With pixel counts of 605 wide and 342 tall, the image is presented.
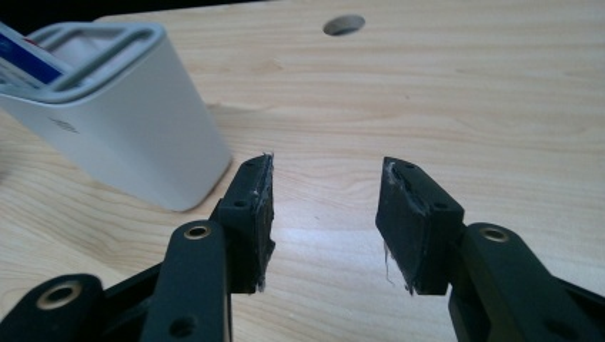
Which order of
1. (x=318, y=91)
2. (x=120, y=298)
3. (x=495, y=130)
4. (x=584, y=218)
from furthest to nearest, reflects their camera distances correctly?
(x=318, y=91)
(x=495, y=130)
(x=584, y=218)
(x=120, y=298)

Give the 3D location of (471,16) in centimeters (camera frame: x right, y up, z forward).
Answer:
(17.4, 15.8, 31.5)

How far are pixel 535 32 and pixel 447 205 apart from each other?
29.9cm

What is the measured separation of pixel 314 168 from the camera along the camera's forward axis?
237mm

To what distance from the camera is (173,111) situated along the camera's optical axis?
0.20 m

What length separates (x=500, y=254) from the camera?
0.06m

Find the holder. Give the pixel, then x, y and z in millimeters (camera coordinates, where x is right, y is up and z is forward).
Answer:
(134, 120), at (-95, 29, 175)

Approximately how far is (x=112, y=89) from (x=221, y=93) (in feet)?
0.59

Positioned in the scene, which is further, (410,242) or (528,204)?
(528,204)

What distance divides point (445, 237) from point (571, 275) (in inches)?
5.28

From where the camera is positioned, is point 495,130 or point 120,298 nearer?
point 120,298

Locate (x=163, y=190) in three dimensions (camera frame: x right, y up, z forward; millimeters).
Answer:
(-96, -14, 215)

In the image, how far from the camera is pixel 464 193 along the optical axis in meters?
0.20

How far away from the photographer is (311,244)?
199 millimetres

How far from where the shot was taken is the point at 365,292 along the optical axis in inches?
6.78

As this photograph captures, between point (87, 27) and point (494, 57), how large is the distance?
32.8 centimetres

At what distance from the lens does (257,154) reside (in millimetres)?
261

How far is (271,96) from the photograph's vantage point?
12.16 inches
